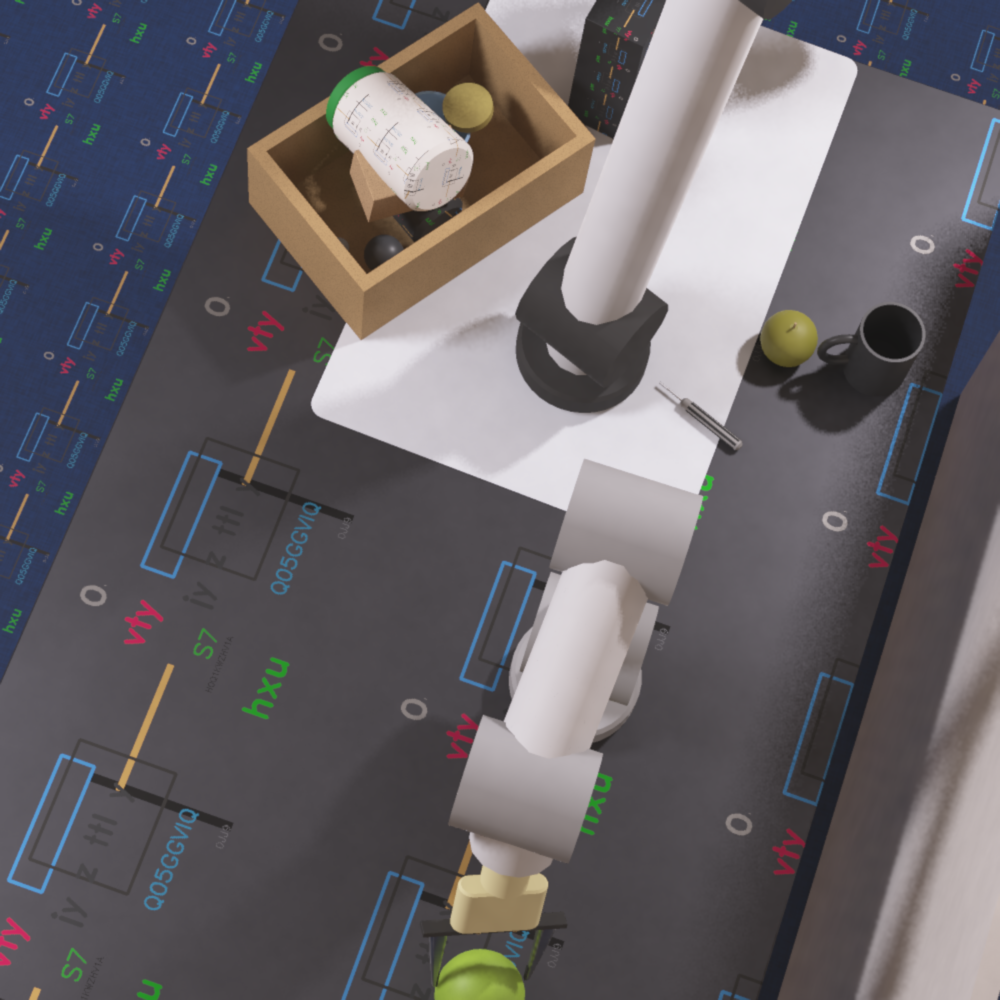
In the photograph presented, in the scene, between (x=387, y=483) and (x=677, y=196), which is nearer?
(x=677, y=196)

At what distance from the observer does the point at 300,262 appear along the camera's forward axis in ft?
8.965

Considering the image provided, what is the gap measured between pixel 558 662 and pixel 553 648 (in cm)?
1.3

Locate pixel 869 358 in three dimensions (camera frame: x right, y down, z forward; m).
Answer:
(0.381, -0.146, 2.667)

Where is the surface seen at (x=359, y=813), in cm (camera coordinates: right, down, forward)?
(-13.8, 30.8, 253.6)

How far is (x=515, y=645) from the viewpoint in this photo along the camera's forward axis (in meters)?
2.609

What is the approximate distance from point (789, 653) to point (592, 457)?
11.34 inches

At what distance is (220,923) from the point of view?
8.159ft

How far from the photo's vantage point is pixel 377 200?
2.621 metres

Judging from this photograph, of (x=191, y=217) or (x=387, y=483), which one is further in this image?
(x=191, y=217)

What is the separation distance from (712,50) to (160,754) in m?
0.885

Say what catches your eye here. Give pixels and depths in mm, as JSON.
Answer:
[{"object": "ball", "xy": [381, 250], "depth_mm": 2704}, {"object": "mug", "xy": [879, 349], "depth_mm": 2753}]

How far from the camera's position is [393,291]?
2.658 metres

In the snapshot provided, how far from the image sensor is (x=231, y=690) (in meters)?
2.570

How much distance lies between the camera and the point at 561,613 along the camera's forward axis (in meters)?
2.203

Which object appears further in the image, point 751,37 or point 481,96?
point 481,96

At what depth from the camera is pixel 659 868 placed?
8.329ft

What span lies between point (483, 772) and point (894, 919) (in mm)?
560
